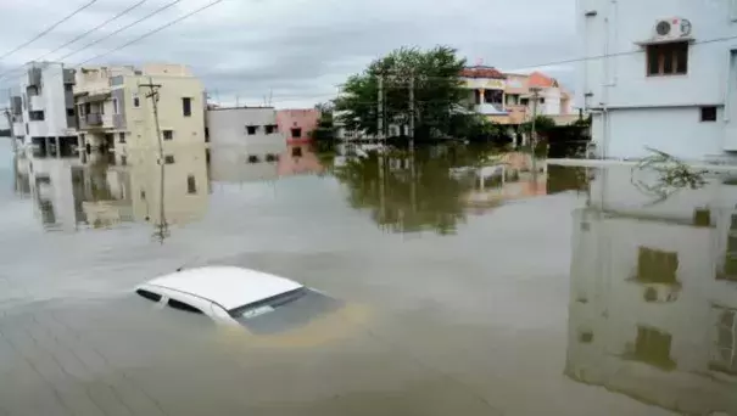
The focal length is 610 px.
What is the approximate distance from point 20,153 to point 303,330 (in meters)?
73.2

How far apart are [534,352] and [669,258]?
589 centimetres

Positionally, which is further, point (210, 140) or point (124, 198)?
point (210, 140)

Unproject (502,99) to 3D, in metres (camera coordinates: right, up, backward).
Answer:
(14.43, 11.74, -65.75)

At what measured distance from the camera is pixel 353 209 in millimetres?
19250

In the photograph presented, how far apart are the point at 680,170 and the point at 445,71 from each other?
30615 millimetres

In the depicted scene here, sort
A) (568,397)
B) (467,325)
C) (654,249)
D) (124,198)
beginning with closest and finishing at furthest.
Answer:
(568,397) → (467,325) → (654,249) → (124,198)

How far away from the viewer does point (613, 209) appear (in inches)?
694

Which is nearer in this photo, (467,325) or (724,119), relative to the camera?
(467,325)

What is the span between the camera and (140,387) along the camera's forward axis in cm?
673

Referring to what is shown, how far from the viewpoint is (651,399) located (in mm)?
6254

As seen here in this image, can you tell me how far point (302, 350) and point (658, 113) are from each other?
2837 cm

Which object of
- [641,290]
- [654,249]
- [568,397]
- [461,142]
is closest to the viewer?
[568,397]

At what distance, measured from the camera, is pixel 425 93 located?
52406 millimetres

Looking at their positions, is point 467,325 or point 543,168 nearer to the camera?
point 467,325

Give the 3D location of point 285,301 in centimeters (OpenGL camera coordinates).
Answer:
(-117, -132, -863)

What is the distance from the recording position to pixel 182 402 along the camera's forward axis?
6375 millimetres

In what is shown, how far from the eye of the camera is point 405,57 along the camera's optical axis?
53.3m

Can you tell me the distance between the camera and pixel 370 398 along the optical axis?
641 cm

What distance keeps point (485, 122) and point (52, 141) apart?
48.2 meters

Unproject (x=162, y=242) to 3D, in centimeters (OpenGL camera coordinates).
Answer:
(-503, -85, -1492)

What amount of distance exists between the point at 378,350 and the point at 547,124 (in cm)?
5308

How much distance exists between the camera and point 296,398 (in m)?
6.45
